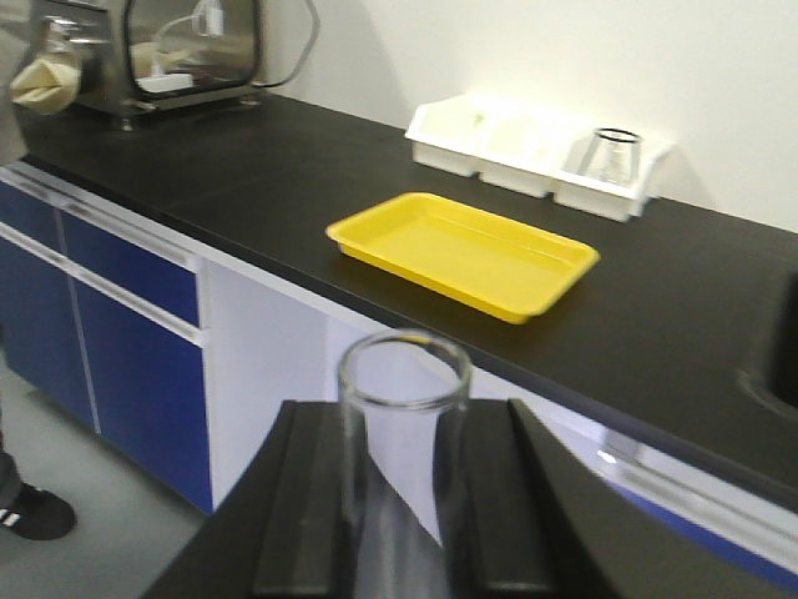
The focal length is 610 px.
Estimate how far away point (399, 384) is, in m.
0.11
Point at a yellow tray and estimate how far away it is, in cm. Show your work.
Position in the image: (505, 267)
Edge pixels: (349, 217), (566, 289)
Span in the image = sqrt((566 - 349)^2 + (289 - 217)^2) = 229 px
Physical span ≈ 34.6 cm
Distance = focal length * physical span / span in the image = 610 * 34.6 / 229 = 92.2 cm
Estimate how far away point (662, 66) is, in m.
1.22
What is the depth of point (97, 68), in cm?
128.7
